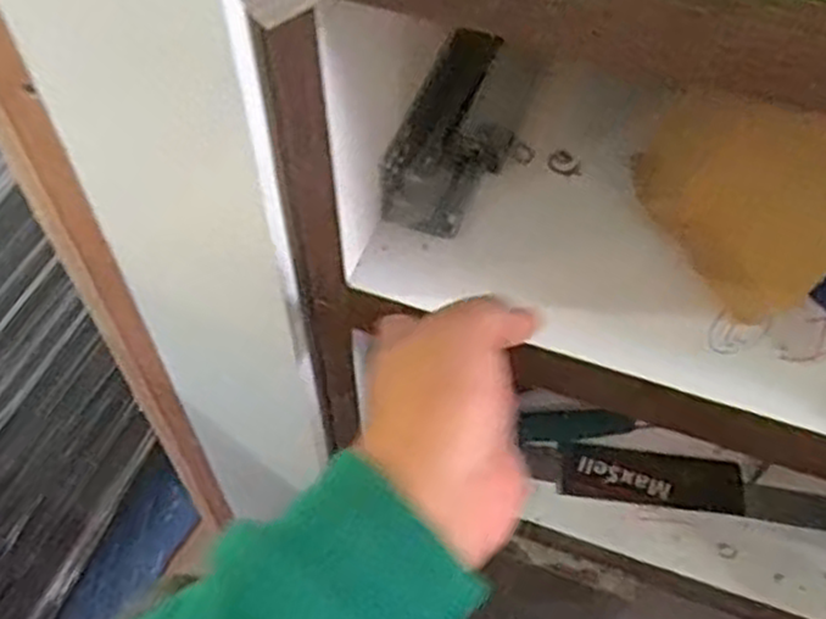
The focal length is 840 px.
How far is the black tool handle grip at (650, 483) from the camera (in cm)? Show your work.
Endpoints: (559, 466), (744, 488)
Real size ≈ 13.7 cm
Size in pixels = √((744 − 559)² + (488 − 466)²) = 186 px
Depth = focal length × real size / size in pixels = 840 × 13.7 / 186 = 61.9 cm
